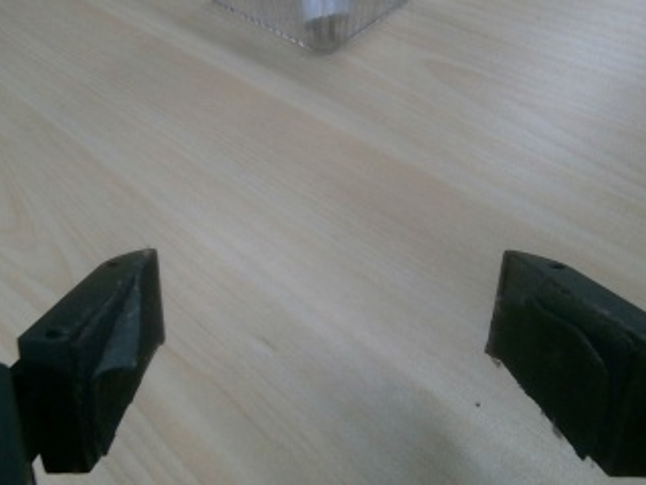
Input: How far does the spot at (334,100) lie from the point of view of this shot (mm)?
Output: 213 mm
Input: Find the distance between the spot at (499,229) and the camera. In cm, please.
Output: 17.1 cm
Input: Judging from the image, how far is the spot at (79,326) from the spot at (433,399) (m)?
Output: 0.108 m
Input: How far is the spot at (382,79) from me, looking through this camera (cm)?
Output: 22.0 cm
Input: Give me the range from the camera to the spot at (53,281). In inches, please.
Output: 6.4 in
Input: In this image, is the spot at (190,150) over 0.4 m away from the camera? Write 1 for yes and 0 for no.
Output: 0
